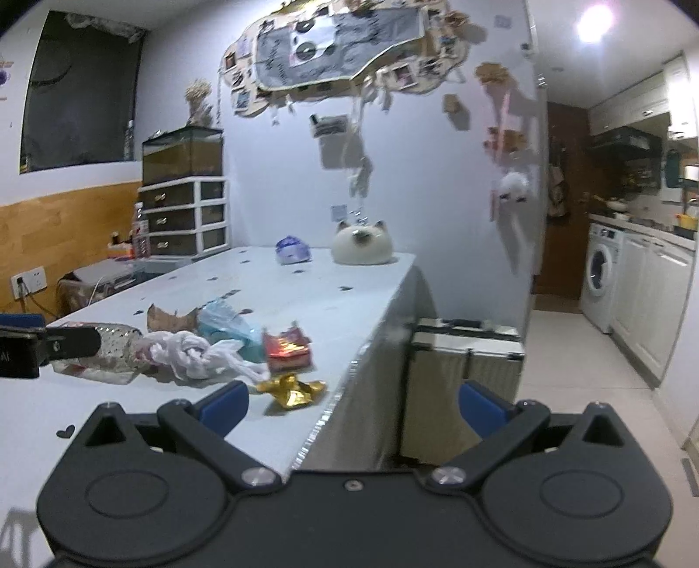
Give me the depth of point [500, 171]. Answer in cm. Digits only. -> 89
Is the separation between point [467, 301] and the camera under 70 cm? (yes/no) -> no
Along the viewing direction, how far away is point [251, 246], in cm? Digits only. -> 122
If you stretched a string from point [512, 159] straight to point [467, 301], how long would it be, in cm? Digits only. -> 50
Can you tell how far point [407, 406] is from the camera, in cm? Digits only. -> 100
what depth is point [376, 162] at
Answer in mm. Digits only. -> 1002
